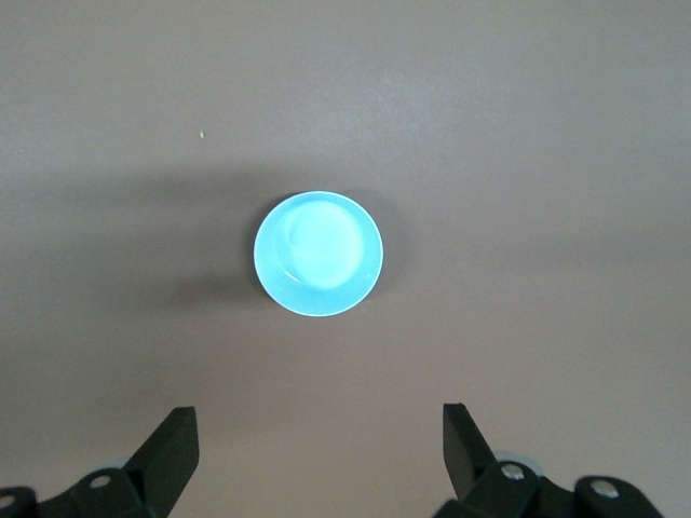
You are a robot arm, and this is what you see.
What does the blue bowl at (x=317, y=243) measure across, in cm?
about 12.4 cm

I want to know how far the blue bowl at (x=317, y=243) is from the camera. [cm]
about 42.4 cm

